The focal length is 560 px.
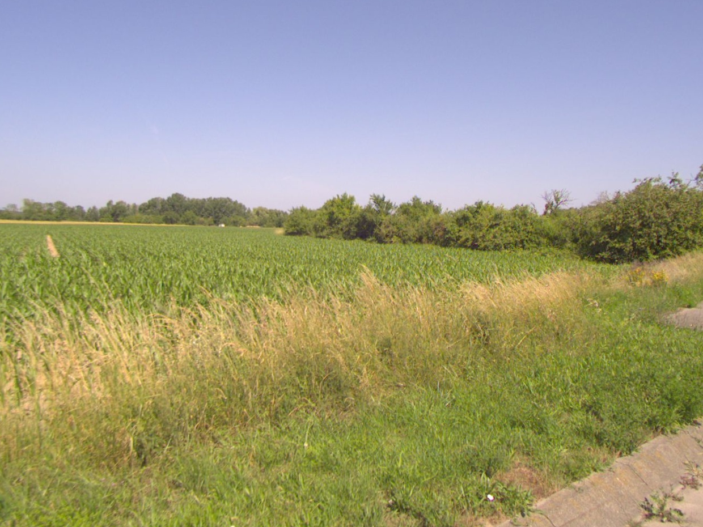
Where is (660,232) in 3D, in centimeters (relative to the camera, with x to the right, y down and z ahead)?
(2267, -227, 4213)

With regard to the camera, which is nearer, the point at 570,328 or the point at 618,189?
the point at 570,328

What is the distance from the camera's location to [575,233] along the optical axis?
53234 millimetres

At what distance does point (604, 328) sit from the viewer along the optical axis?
7.66m

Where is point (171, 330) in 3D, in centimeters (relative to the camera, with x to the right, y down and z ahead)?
(-317, 114, 986)

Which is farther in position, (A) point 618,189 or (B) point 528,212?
(B) point 528,212

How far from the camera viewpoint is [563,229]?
2054 inches

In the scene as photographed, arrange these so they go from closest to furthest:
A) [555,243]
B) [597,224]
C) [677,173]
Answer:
1. [677,173]
2. [597,224]
3. [555,243]

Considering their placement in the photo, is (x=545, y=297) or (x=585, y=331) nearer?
(x=585, y=331)

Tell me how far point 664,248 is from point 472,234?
2000cm

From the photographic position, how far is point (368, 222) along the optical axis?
259 feet

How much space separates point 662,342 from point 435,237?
61.6 metres

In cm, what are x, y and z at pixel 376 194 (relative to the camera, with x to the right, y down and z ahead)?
(343, -932, 7837)

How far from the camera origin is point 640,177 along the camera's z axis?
47379 mm

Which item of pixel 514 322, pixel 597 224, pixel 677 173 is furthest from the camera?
pixel 597 224

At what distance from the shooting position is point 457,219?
6479 cm

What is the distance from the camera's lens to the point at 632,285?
13725 mm

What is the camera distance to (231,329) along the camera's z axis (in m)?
9.96

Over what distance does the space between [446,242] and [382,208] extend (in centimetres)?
1640

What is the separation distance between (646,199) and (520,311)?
42.8 meters

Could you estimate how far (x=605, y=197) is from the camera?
50.3m

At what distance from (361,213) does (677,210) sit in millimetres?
42905

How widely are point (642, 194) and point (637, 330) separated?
41.7 meters
